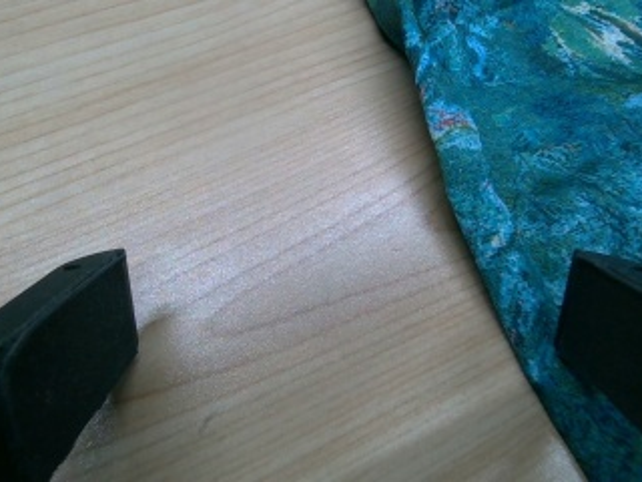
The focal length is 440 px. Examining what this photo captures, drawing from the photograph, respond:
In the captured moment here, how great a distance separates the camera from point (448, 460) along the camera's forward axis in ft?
0.286

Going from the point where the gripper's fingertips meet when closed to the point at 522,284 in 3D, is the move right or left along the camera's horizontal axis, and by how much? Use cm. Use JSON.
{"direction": "right", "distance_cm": 4.2}

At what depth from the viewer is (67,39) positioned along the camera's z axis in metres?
0.136

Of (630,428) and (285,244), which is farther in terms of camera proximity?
(285,244)

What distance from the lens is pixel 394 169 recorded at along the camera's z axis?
11.9cm

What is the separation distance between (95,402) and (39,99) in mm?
99

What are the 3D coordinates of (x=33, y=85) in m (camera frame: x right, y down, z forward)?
(-0.087, -0.047, 0.127)

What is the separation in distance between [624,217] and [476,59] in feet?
0.212

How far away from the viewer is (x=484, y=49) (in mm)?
141

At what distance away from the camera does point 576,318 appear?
0.266ft

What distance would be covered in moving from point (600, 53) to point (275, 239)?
12.2 cm

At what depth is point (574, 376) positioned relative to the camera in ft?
0.289

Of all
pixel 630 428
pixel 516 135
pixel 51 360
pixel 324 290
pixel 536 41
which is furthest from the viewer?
pixel 536 41

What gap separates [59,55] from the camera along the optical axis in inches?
5.24

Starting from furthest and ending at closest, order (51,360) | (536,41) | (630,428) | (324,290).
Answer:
(536,41) > (324,290) > (630,428) > (51,360)

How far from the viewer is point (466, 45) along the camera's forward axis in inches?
5.57

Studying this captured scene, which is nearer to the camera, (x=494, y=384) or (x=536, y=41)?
(x=494, y=384)

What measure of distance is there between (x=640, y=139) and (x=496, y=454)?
0.091 m

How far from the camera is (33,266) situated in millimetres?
101

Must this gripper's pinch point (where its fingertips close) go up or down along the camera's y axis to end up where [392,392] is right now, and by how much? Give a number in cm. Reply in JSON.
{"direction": "down", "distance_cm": 2.4}

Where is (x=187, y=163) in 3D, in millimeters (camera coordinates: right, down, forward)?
(-36, -21, 117)

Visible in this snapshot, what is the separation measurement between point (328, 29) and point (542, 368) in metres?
0.118

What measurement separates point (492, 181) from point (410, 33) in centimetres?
5.0

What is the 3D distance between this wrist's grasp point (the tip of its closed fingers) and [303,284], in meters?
0.014

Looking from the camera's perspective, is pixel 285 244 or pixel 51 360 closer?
pixel 51 360

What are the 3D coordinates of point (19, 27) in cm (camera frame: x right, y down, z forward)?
(-10.0, -7.1, 13.8)

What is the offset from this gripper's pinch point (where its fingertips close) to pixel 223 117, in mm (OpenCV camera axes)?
(-33, -43, 11)
